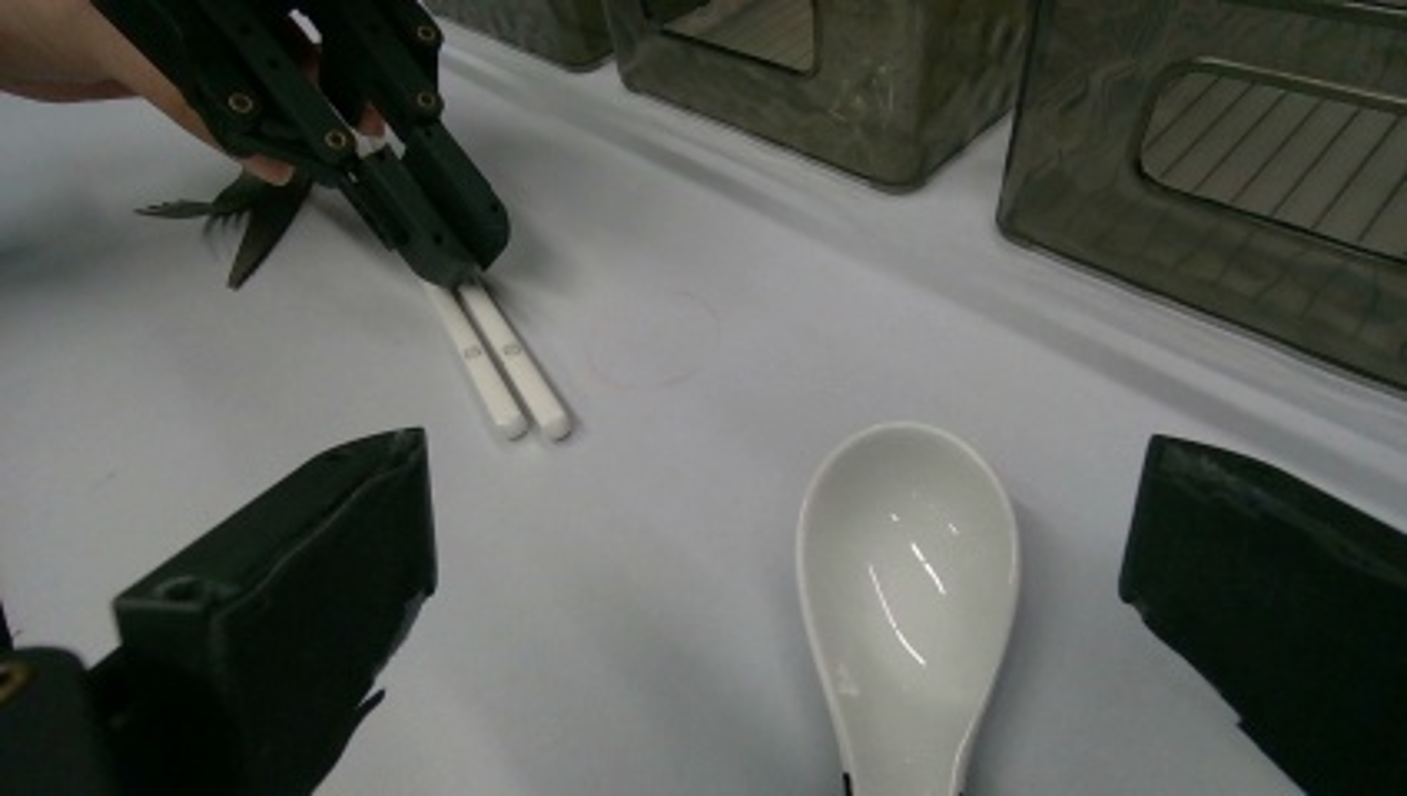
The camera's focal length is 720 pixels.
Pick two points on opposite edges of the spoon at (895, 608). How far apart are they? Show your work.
Physical size ≈ 4.0 cm
Opposite edges: (801, 608), (1017, 608)
Size in pixels = 1017 - 801 = 216 px
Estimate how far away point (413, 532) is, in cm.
7.6
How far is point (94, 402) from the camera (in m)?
0.233
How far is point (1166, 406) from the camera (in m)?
0.168
